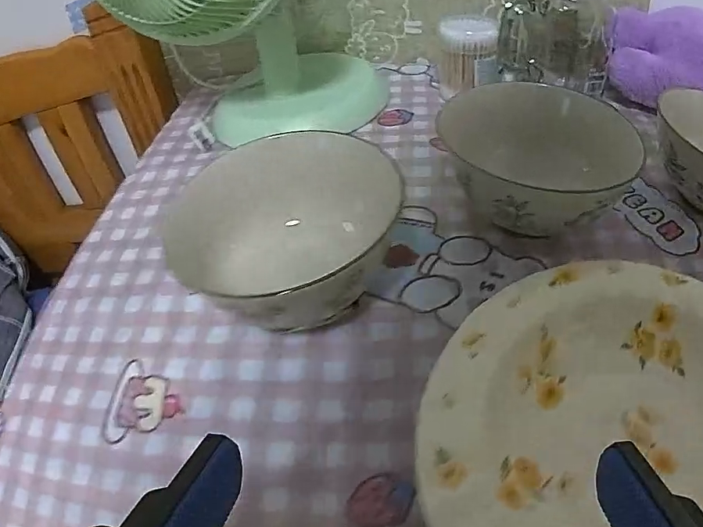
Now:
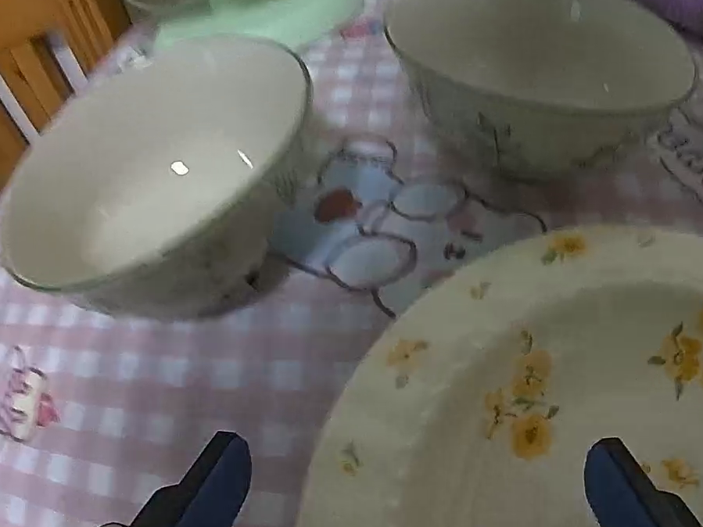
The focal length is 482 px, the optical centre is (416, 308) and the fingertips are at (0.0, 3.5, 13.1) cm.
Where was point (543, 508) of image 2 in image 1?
[562, 438]
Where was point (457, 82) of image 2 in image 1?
[494, 175]
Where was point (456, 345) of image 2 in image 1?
[501, 337]
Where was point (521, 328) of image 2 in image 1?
[540, 326]
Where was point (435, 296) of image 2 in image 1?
[482, 309]
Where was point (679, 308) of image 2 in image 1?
[639, 311]
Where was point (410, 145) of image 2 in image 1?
[446, 213]
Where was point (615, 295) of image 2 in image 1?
[597, 305]
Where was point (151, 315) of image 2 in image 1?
[269, 331]
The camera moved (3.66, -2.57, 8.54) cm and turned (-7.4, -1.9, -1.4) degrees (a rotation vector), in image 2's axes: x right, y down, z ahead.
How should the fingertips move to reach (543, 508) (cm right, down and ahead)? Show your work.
In image 1: (562, 438)
Lens distortion: significant, but it mostly cancels in the depth
Without the rotation = (562, 438) rotated by (7.4, 1.9, 1.4) degrees = (573, 378)
Parallax in y = 378 - 508 = -130 px
Pixels from centre = 378 - 308 = 70 px
Depth = (focal length × move down - pixels from centre × move ahead) / parallax = (482 × (-2.57) - 70 × 8.54) / (-130) = (-1238.74 - 597.8) / (-130) = -1836.54 / (-130) = 14.1 cm
Right of the camera ≈ 4.1 cm
Down from the camera ≈ 6.5 cm
Offset = (right, down, depth) - fingertips = (4.1, 6.5, 14.1) - (0.0, 3.5, 13.1) = (4.1, 3.0, 1.0) cm
Is that point where the fingertips would close? no
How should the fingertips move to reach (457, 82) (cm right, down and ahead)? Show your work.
In image 1: (494, 175)
Lens distortion: significant, but it mostly cancels in the depth
Without the rotation = (494, 175) rotated by (7.4, 1.9, 1.4) degrees = (519, 106)
Parallax in x = 519 - 457 = 62 px
Pixels from centre = 519 - 416 = 103 px
Depth = (focal length × move right - pixels from centre × move ahead) / parallax = (482 × 3.66 - 103 × 8.54) / 62 = (1764.12 - 879.62) / 62 = 884.5 / 62 = 14.3 cm
Right of the camera ≈ 1.3 cm
Down from the camera ≈ -7.3 cm
Offset = (right, down, depth) - fingertips = (1.3, -7.3, 14.3) - (0.0, 3.5, 13.1) = (1.3, -10.8, 1.2) cm
Is that point where the fingertips would close? no
